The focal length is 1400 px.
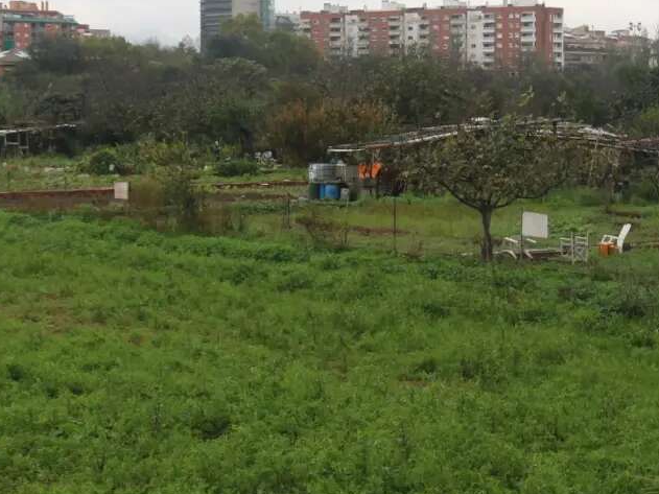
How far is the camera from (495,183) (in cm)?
2070

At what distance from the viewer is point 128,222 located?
24.8 m

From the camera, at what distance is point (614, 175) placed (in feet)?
108

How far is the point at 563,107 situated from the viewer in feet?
149

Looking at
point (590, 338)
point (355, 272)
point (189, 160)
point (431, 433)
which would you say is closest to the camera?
point (431, 433)

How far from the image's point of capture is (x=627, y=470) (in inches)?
385

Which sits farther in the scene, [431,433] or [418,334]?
[418,334]

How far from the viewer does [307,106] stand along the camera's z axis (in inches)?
1845

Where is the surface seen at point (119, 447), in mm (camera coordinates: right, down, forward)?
(-1542, 1472, 10221)

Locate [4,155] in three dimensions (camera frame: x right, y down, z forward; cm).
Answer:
(-1188, -334, 5162)

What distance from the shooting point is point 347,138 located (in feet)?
140

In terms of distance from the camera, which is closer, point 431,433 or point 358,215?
point 431,433

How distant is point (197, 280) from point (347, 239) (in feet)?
15.3

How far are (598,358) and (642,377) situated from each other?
2.51 ft

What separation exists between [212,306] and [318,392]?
497 cm

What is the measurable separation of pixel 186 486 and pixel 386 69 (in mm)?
40527

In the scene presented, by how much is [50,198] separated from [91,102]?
2389 cm

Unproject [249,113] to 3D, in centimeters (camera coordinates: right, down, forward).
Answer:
(-284, -470, 5000)

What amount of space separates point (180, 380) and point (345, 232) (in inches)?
437

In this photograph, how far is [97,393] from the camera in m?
11.9

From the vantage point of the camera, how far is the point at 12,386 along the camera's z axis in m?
12.2

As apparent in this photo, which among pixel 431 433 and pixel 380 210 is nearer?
pixel 431 433

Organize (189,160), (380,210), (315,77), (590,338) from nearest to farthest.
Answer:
1. (590,338)
2. (189,160)
3. (380,210)
4. (315,77)
